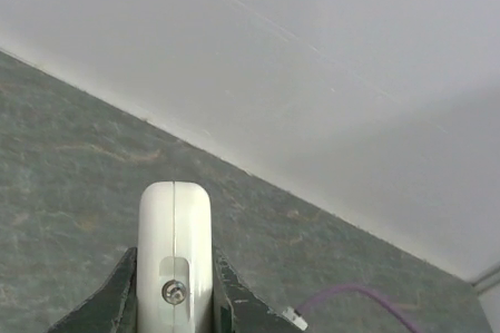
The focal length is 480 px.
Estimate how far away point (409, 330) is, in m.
0.805
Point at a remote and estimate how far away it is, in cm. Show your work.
Pixel: (176, 253)
Endpoints: (139, 304), (212, 304)
Span in the image = 212 - 139 = 73 px
Physical span ≈ 1.6 cm
Distance = focal length · physical span / span in the image = 480 · 1.6 / 73 = 10.5 cm
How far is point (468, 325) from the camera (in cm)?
91.5
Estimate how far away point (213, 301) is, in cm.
11.5
